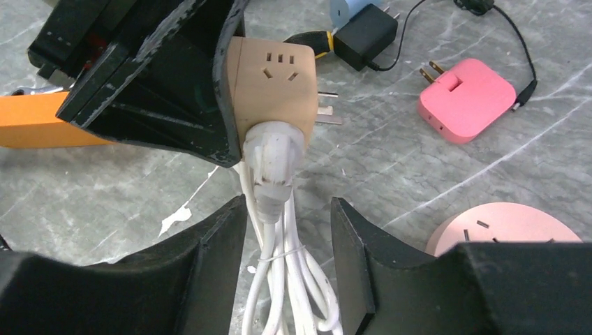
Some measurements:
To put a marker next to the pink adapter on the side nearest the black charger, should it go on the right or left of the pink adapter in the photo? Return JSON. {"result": "left"}
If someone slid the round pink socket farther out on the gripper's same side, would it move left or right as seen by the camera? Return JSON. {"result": "right"}
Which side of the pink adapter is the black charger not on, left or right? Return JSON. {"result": "right"}
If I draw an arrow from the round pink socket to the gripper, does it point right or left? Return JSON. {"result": "left"}
